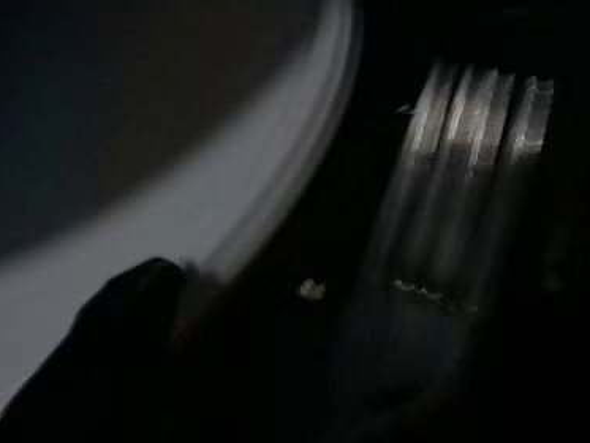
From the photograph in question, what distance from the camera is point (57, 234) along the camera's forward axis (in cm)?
13.6

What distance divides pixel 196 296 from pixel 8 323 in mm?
41

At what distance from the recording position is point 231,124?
13.3 centimetres

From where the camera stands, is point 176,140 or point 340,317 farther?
point 176,140

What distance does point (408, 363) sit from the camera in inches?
4.04

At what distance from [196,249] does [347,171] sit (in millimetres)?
32

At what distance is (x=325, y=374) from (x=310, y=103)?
0.051 meters

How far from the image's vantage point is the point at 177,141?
136mm

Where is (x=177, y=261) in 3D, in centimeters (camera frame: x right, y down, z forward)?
(-2.1, 0.7, 11.8)

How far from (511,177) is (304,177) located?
0.122 ft

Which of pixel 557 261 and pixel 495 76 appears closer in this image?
pixel 557 261

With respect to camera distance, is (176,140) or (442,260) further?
(176,140)

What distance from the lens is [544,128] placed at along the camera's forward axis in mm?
120

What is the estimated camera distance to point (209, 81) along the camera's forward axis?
14.2 centimetres

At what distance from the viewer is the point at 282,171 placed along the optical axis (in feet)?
0.384

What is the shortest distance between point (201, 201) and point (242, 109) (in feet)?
0.075

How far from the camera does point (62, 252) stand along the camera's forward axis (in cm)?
13.0

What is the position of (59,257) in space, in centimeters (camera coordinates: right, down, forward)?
(-4.7, 0.7, 13.0)

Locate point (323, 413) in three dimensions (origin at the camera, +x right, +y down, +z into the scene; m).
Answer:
(0.004, 0.030, 0.101)

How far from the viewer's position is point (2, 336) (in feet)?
0.402
